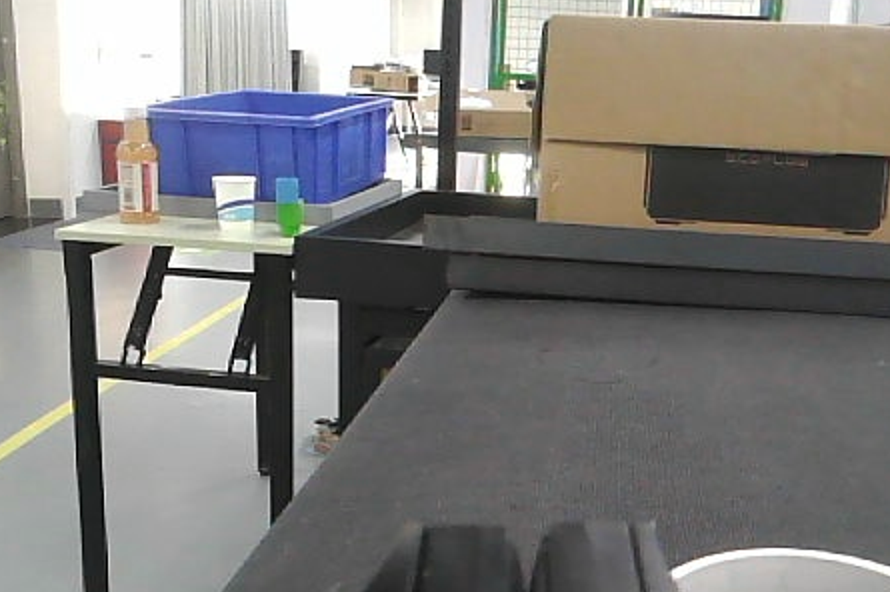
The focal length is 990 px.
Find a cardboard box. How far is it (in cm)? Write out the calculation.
Pixel: (773, 135)
Edges: (764, 233), (776, 23)
Size in pixels = √((776 − 764)² + (233 − 23)²) = 210 px
Physical size ≈ 22.2 cm
Depth = focal length × physical size / size in pixels = 990 × 22.2 / 210 = 104.7 cm
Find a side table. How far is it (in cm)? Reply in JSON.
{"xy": [175, 237], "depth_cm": 170.8}
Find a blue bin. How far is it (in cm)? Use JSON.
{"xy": [269, 143], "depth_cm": 185.9}
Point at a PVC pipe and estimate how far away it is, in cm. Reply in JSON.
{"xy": [813, 581], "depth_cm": 47.0}
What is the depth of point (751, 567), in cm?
47.1
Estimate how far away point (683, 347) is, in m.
0.921
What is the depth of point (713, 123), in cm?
107.3
